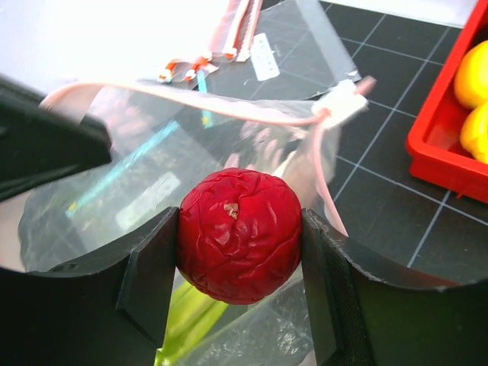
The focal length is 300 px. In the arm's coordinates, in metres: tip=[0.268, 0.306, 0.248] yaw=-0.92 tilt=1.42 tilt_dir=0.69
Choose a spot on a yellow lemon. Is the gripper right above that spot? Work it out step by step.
Yellow lemon: at (471, 76)
Spot straight below the gripper: (239, 218)
Gap right in the image ≈ 0.242 m
Gap up in the image ≈ 0.232 m
Image right, in the arm's axes = (cos(yaw), sin(yaw)) = (cos(-0.92), sin(-0.92)) = (0.606, -0.796)
Image up, in the arm's axes = (-sin(yaw), cos(yaw)) = (0.796, 0.606)
Move = gap right × image right + gap up × image up = 0.242 × (0.606, -0.796) + 0.232 × (0.796, 0.606) = (0.331, -0.052) m
New position = tip + move = (0.268, 0.306) + (0.331, -0.052) = (0.599, 0.254) m
Distance to move = √(0.331² + (-0.052)²) = 0.335 m
Lined up (within 0.02 m)? 0.335 ≥ 0.02, so no
